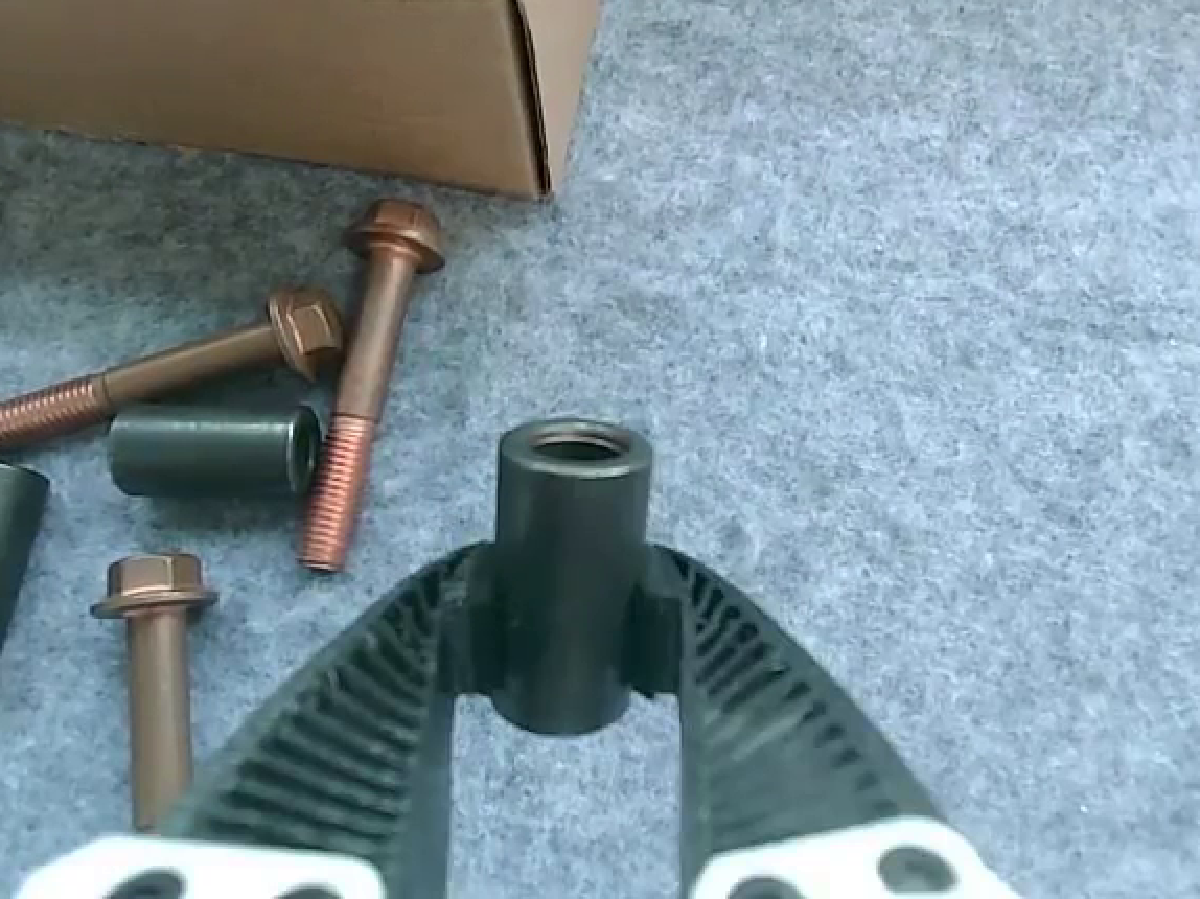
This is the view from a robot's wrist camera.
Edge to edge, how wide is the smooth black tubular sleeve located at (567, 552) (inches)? 0.7 in
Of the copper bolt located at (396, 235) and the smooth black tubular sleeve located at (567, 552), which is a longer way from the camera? the copper bolt
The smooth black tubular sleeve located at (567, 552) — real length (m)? 0.039 m
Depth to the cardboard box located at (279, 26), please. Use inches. 6.2 in
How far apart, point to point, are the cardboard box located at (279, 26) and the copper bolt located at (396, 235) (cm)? 4.5 cm
